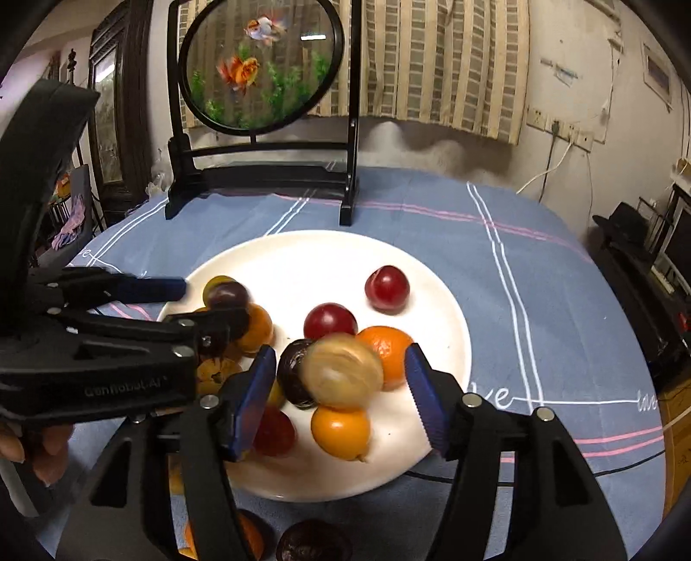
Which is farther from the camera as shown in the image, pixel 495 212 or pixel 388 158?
pixel 388 158

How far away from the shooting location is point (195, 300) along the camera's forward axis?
22.3 cm

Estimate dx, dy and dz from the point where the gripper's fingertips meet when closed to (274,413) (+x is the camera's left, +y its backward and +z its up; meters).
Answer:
(0.042, -0.012, -0.042)

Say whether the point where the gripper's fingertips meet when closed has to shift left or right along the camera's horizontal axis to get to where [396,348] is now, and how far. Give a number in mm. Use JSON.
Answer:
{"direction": "right", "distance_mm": 33}

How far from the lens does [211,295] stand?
20.0 centimetres

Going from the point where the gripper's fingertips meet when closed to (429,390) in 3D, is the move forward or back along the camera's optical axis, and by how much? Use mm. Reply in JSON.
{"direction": "back", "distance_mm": 43}

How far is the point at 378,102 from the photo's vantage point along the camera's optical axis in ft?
2.62

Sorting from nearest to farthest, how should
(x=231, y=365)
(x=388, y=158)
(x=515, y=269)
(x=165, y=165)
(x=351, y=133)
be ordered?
(x=231, y=365) → (x=515, y=269) → (x=351, y=133) → (x=388, y=158) → (x=165, y=165)

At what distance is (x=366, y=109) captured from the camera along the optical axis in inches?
30.83

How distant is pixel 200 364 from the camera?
157 millimetres

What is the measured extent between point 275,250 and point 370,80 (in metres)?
0.82

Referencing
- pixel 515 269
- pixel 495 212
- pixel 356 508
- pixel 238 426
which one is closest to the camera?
pixel 238 426

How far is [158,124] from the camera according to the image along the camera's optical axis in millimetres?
1035

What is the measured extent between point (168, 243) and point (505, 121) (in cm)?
97.1

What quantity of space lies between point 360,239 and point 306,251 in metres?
0.06

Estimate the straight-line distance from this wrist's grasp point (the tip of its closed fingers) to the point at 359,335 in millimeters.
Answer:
47

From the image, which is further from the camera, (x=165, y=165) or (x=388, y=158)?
(x=165, y=165)

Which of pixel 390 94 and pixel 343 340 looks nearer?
pixel 343 340

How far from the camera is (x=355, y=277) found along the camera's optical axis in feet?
0.87

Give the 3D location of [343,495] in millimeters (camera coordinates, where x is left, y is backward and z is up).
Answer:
(-1, -103, -109)

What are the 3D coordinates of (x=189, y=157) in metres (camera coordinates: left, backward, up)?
(0.294, -0.411, 0.241)

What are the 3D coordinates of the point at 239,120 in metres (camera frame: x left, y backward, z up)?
(0.173, -0.362, 0.272)

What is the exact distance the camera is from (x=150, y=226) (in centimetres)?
38.2

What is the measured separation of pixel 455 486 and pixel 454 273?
257 millimetres

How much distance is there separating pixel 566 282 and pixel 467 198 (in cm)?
23.7

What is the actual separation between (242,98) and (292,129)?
0.69 m

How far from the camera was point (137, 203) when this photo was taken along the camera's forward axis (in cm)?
111.1
